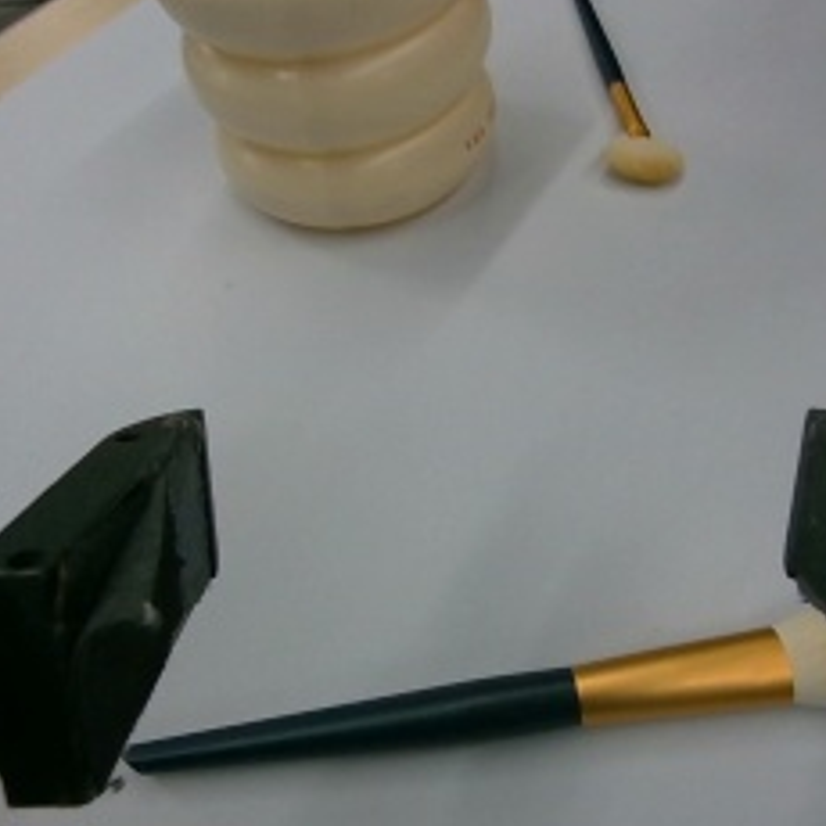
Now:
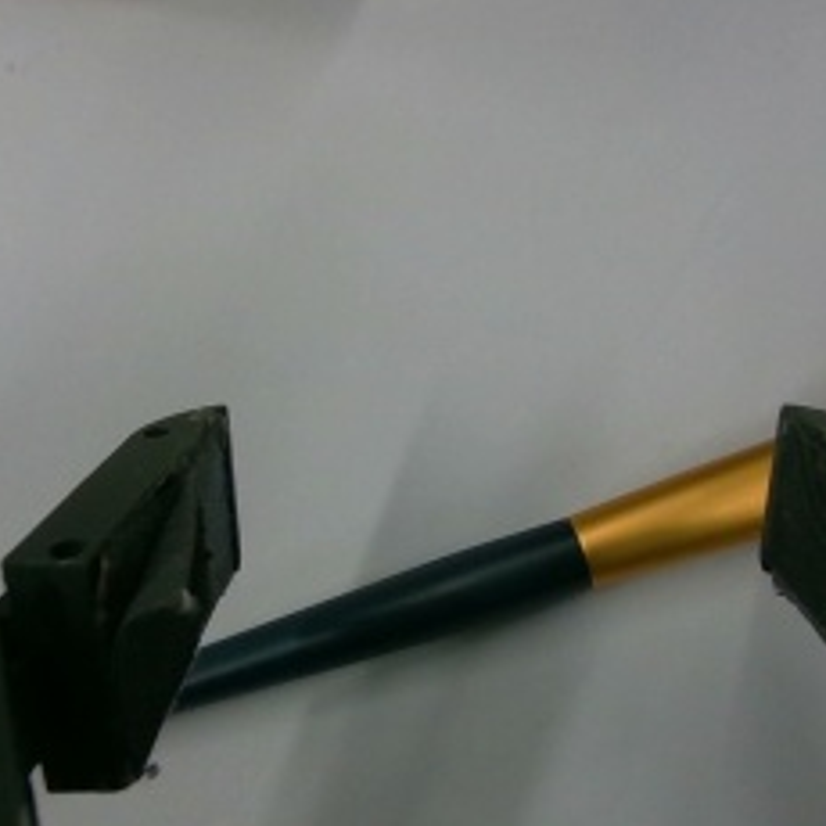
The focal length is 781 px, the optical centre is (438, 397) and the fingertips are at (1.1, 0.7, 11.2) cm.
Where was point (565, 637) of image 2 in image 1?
[551, 764]
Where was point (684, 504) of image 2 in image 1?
[661, 672]
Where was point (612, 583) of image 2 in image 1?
[599, 726]
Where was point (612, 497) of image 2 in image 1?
[609, 659]
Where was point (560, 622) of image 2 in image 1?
[548, 752]
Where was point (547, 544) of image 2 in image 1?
[548, 684]
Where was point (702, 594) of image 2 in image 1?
[671, 751]
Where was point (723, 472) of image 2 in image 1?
[697, 651]
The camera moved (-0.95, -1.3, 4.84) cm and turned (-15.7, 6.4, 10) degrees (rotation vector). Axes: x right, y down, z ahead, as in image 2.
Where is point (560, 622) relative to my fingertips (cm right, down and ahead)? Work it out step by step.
In image 1: (548, 752)
Lens distortion: small
With the camera's turn undone = (548, 752) rotated by (15.7, -6.4, -10) degrees = (492, 501)
Shift in y = 501 − 622 = -121 px
Pixels from centre = 501 − 397 = 104 px
Depth = (focal length × move down − pixels from centre × move ahead) ÷ shift = (781 × (-1.3) − 104 × 4.84) ÷ (-121) = (-1015.3 − 503.36) ÷ (-121) = -1518.66 ÷ (-121) = 12.6 cm
Right of the camera = (x − centre x) × depth ÷ focal length = (560 − 438) × 12.6 ÷ 781 = 2.0 cm
Down from the camera = (y − centre y) × depth ÷ focal length = (622 − 397) × 12.6 ÷ 781 = 3.6 cm
From the fingertips = (right, down, depth) − fingertips = (2.0, 3.6, 12.6) − (1.1, 0.7, 11.2) = (0.9, 2.9, 1.4) cm
Would the fingertips close on that exact spot? no
